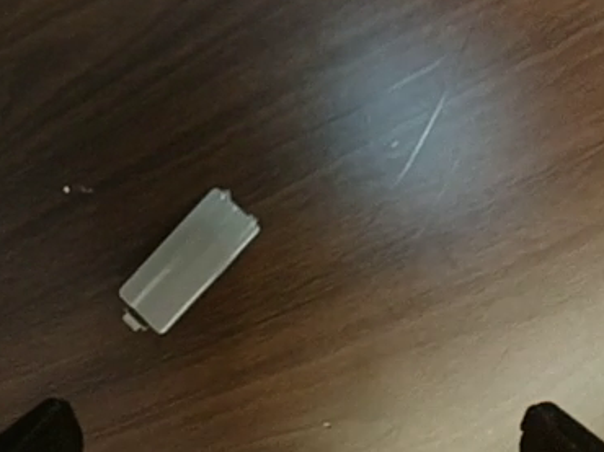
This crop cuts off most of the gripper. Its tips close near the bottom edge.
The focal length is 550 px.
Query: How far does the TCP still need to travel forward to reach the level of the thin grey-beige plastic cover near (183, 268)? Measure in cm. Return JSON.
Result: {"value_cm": 10.1}
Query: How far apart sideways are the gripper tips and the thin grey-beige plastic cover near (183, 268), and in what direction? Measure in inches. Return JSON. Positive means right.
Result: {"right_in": -1.7}
